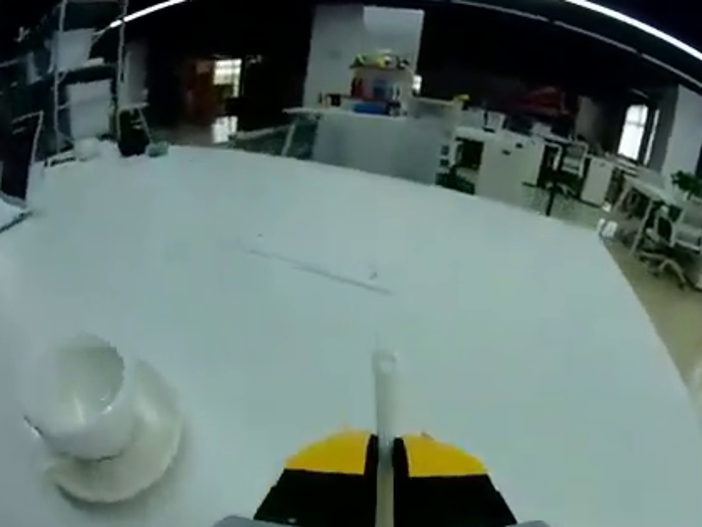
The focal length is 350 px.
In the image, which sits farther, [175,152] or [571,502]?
[175,152]

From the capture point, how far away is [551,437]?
0.267m

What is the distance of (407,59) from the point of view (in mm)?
3519

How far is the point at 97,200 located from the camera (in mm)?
718

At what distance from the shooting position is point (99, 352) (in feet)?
0.770

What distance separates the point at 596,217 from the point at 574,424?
192.03 inches

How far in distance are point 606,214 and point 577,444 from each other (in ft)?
17.362

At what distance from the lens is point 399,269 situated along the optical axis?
1.771ft

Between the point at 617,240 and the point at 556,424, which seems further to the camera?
the point at 617,240

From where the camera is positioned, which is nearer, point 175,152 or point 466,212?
point 466,212

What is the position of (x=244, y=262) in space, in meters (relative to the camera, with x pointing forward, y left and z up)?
(0.516, 0.161, 0.002)

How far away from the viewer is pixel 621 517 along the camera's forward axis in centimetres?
17.4

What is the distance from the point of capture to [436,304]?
462 millimetres

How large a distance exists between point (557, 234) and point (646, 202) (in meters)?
3.756

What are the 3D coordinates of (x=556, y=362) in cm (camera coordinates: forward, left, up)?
(36.5, -24.8, -12.2)

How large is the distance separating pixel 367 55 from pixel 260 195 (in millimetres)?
3597

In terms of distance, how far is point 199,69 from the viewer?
4.860 metres

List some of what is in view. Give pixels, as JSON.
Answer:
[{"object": "cup", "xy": [82, 392]}, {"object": "white spoon", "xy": [384, 392]}]
